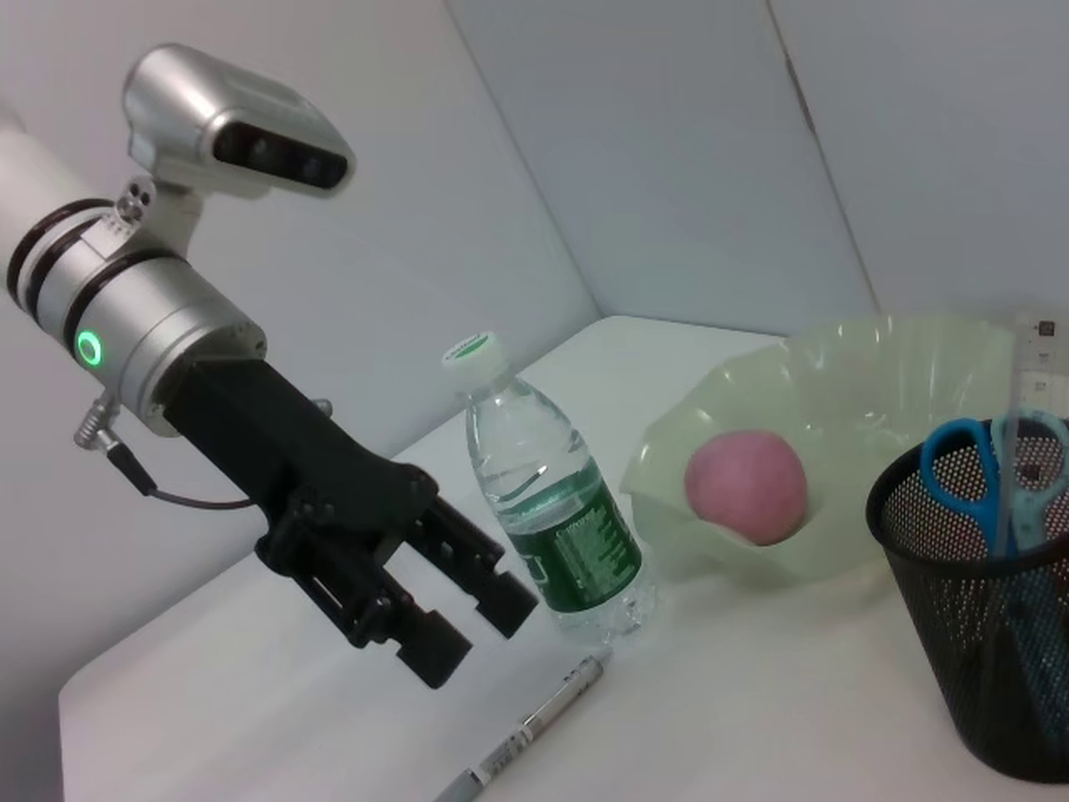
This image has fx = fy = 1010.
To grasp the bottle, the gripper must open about two inches.
